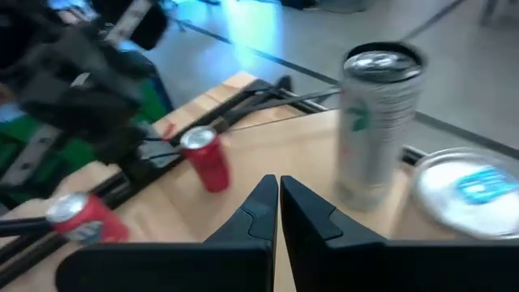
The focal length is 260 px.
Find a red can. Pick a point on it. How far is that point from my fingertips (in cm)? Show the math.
Where the fingertips would meet: pixel (283, 187), depth ≈ 10.9 cm
Red can: pixel (200, 143), depth ≈ 42.9 cm
Ahead = object depth - fingertip depth = 42.9 - 10.9 = 32.0 cm
Right of the fingertips ≈ -10.3 cm
Down from the fingertips ≈ -1.8 cm
Straight-line distance = √(ahead² + right² + down²) = √(32.0² + (-10.3)² + (-1.8)²) = 33.7 cm
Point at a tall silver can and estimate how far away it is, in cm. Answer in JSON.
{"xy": [383, 65], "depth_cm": 17.6}
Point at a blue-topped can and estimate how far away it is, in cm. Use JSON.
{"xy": [464, 185], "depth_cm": 13.0}
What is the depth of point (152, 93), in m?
1.487
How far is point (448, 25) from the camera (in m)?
2.322
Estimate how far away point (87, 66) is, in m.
0.177
